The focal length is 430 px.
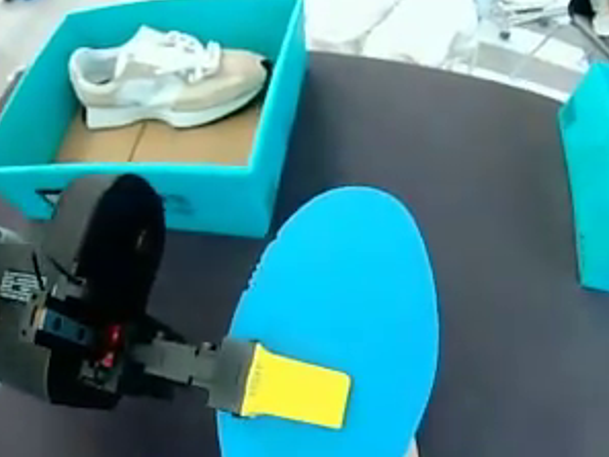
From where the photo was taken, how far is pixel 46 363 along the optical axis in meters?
0.14

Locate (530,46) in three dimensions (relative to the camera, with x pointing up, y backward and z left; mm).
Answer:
(964, -1801, -1069)

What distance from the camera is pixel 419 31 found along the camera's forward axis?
3.529 ft

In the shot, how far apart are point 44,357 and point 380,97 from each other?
56.8 cm

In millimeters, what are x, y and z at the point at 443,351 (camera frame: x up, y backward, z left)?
(-135, -455, -158)

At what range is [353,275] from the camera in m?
0.18

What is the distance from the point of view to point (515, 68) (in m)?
1.72

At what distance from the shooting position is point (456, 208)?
1.743ft

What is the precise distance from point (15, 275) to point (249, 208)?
0.31 metres

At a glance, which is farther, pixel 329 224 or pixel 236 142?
pixel 236 142

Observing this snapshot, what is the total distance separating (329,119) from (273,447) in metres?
0.50

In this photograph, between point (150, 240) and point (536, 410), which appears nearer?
point (150, 240)

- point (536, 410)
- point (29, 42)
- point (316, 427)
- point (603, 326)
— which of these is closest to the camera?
point (316, 427)

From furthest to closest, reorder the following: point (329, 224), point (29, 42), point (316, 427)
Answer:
point (29, 42)
point (329, 224)
point (316, 427)

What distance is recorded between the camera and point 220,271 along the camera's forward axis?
50.3 centimetres

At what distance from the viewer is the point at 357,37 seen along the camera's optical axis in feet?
3.73

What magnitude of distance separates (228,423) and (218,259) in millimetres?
363

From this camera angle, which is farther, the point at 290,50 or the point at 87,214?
the point at 290,50

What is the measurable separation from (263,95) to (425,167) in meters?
0.25

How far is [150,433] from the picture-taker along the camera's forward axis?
1.392 ft

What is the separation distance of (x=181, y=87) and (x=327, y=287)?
0.45 meters

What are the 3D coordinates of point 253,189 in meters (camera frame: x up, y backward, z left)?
(0.039, -0.422, 0.050)

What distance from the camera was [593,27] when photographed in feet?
3.95
